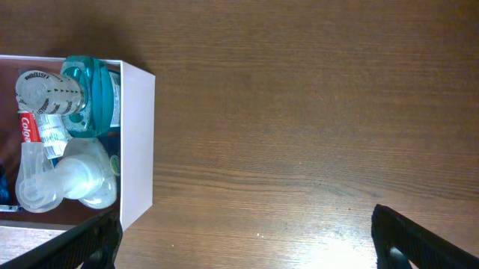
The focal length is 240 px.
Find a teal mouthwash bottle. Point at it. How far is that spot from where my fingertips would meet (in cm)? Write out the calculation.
Where the fingertips would meet: pixel (236, 222), depth ~ 9.5 cm
Teal mouthwash bottle: pixel (75, 93), depth ~ 20.1 cm
Ahead = object depth - fingertip depth = 20.1 - 9.5 = 10.6 cm
Right of the fingertips ~ -13.4 cm
Down from the fingertips ~ -6.8 cm
Straight-line distance = sqrt(ahead**2 + right**2 + down**2) = sqrt(10.6**2 + (-13.4)**2 + (-6.8)**2) = 18.4 cm
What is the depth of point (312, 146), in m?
0.34
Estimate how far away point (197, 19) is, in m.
0.34
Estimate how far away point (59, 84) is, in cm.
18.5
